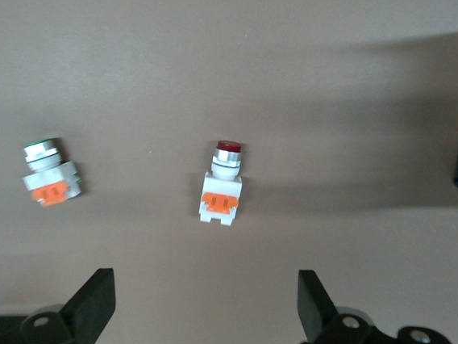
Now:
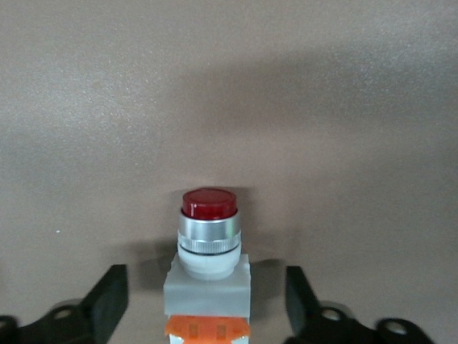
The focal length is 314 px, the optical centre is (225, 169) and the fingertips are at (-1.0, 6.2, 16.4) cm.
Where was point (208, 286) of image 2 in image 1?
[223, 181]
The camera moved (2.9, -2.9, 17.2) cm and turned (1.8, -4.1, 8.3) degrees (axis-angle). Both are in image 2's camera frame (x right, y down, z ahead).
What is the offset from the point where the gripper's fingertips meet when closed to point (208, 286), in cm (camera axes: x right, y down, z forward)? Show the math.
Same point in image 1: (223, 181)
Lens distortion: small
Without the rotation = (223, 181) rotated by (-1.8, 4.1, -8.3) degrees = (248, 189)
Shift in y = 189 - 286 = -97 px
Pixels from centre = 189 - 169 = 20 px
Depth = (focal length * move down - pixels from centre * move ahead) / shift = (314 * (-2.9) - 20 * 17.2) / (-97) = (-910.6 - 344) / (-97) = -1254.6 / (-97) = 12.9 cm
Right of the camera = (x - centre x) * depth / focal length = (208 - 225) * 12.9 / 314 = -0.7 cm
Down from the camera = (y - centre y) * depth / focal length = (286 - 169) * 12.9 / 314 = 4.8 cm
From the fingertips = (right, down, depth) - fingertips = (-0.7, 4.8, 12.9) - (-1.0, 6.2, 16.4) = (0.3, -1.4, -3.5) cm
If I closed now, would that point be between the fingertips? maybe
